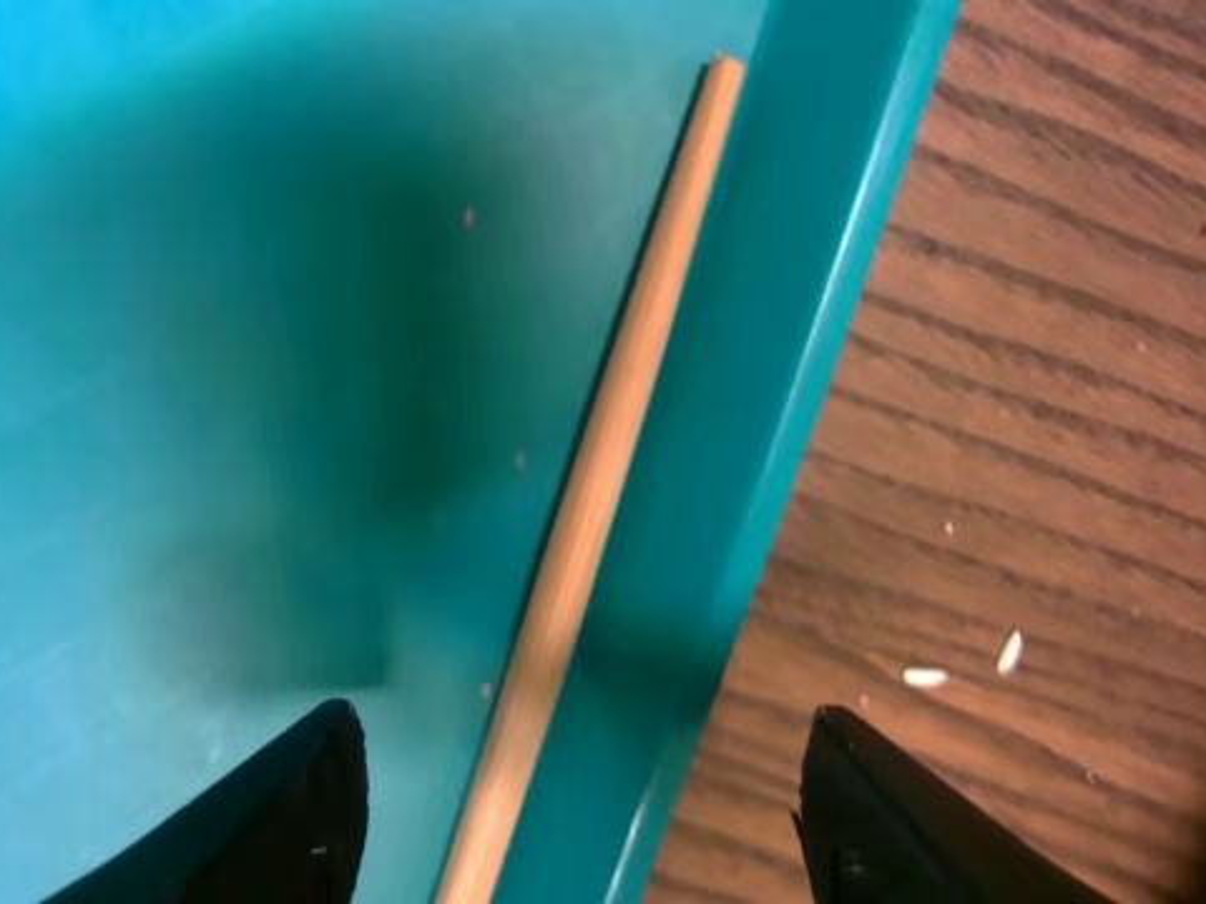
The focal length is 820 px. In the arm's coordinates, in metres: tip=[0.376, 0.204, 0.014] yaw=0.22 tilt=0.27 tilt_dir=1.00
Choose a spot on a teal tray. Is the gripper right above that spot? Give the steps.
Teal tray: pixel (212, 239)
Going straight down, the gripper lands at: (560, 691)
Offset right in the picture ~ -0.039 m
Offset up in the picture ~ 0.058 m
Picture right, in the arm's axes = (cos(yaw), sin(yaw)) = (cos(0.22), sin(0.22)) = (0.976, 0.218)
Picture up, in the arm's axes = (-sin(yaw), cos(yaw)) = (-0.218, 0.976)
Move = offset right * picture right + offset up * picture up = -0.039 * (0.976, 0.218) + 0.058 * (-0.218, 0.976) = (-0.051, 0.048) m
Target = tip + move = (0.376, 0.204) + (-0.051, 0.048) = (0.325, 0.252) m
Length of the move = sqrt((-0.051)**2 + 0.048**2) = 0.070 m
Lined up (within 0.02 m)? 0.070 >= 0.02, so no
